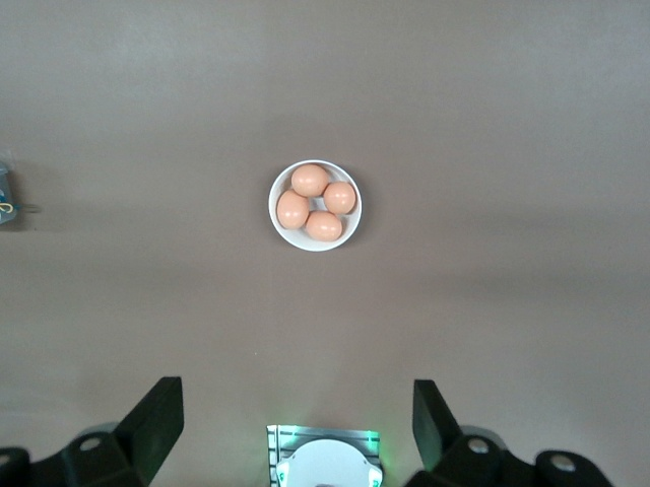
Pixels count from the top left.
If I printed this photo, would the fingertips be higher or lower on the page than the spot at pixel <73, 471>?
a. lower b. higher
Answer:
b. higher
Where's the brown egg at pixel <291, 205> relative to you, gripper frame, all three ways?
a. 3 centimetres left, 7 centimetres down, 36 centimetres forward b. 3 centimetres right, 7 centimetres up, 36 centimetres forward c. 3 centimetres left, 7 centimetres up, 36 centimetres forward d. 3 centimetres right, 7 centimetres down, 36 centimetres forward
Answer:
c. 3 centimetres left, 7 centimetres up, 36 centimetres forward
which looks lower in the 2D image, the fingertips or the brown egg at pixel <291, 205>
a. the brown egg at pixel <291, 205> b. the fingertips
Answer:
b. the fingertips
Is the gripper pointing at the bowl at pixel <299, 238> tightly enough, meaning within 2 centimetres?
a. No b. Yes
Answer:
a. No
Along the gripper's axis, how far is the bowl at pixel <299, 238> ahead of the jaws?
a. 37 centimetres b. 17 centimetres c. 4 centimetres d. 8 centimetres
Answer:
a. 37 centimetres
